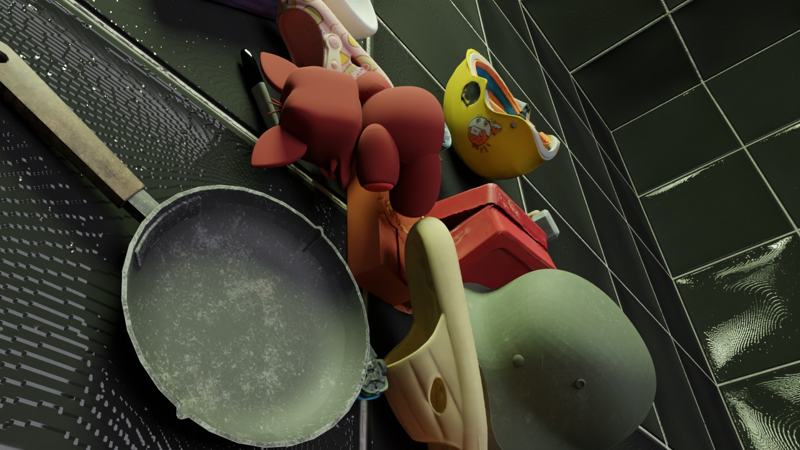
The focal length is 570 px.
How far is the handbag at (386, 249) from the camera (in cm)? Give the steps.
Edge pixels: (354, 167), (410, 313)
Physical size ≈ 18.1 cm
Apparent size = √((410 - 354)² + (313 - 167)²) = 156 px
Depth = focal length · physical size / apparent size = 570 · 18.1 / 156 = 66.1 cm
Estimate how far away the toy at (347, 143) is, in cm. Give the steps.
Edge pixels: (261, 65), (445, 126)
Physical size ≈ 20.0 cm
Apparent size = √((445 - 261)² + (126 - 65)²) = 194 px
Depth = focal length · physical size / apparent size = 570 · 20.0 / 194 = 58.8 cm
